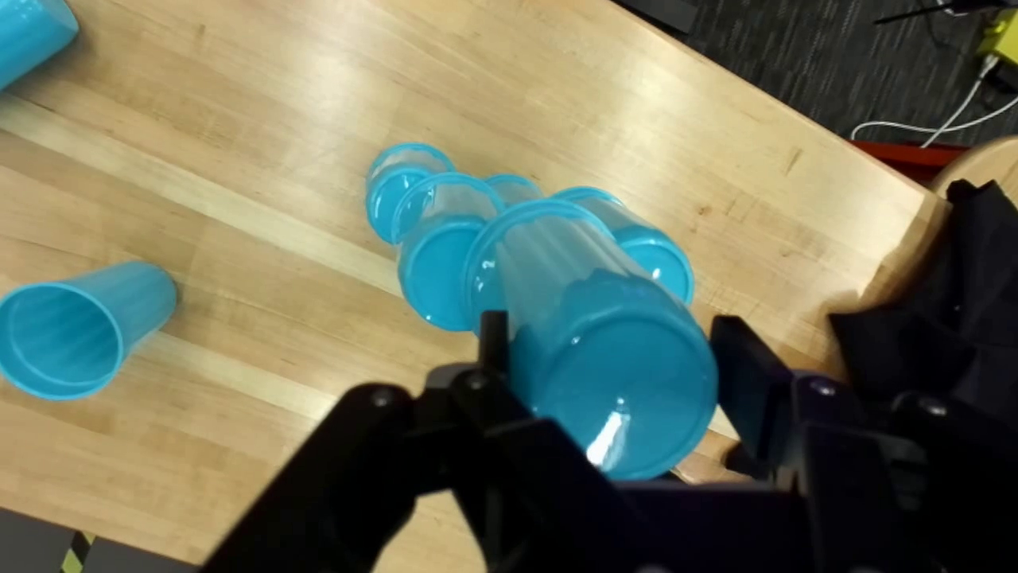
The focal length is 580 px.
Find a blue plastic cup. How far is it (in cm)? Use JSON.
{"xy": [75, 321], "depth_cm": 41.4}
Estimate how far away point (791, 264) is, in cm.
52.8
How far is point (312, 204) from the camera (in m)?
0.46
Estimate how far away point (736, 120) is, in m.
0.49
